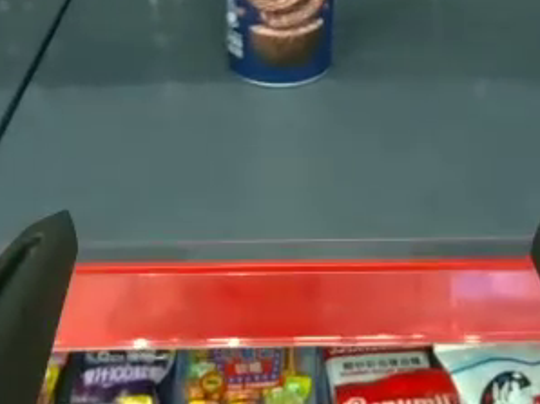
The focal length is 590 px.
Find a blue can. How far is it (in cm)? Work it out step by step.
Pixel: (279, 8)
Endpoints: (227, 6), (332, 6)
Apparent size = 332 - 227 = 105 px
Real size ≈ 5.9 cm
Distance = focal length · real size / apparent size = 590 · 5.9 / 105 = 33.2 cm
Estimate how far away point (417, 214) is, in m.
0.27
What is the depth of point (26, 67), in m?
0.37
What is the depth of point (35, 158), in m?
0.30
